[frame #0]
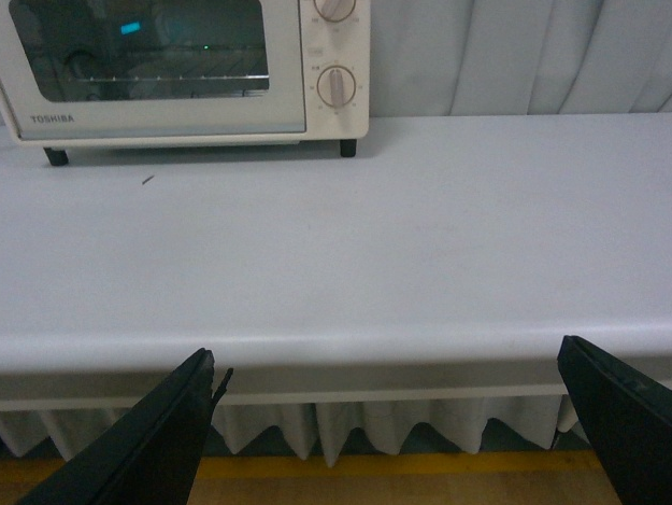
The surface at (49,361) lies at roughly 24.2 cm from the camera.
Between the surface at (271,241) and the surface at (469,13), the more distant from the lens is the surface at (469,13).
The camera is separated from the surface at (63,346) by 24.3 cm.
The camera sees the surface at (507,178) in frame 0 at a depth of 44.8 cm.
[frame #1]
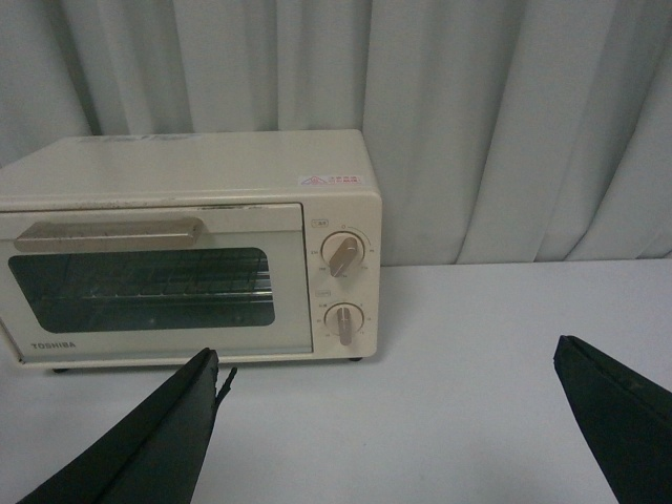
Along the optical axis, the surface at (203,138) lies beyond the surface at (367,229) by 12.4 cm.
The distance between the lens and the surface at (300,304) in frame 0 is 27.2 cm.
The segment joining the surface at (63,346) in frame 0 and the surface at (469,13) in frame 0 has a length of 56.5 cm.
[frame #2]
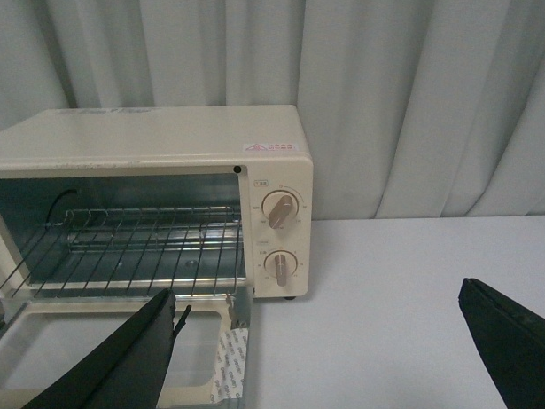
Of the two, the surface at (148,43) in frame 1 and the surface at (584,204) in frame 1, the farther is the surface at (584,204) in frame 1.
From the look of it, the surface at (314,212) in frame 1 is 33.6 cm from the camera.
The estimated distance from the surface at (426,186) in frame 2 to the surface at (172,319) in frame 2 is 55.2 cm.
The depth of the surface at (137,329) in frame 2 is 8.0 cm.
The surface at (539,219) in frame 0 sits 36.3 cm from the camera.
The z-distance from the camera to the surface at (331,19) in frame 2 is 44.2 cm.
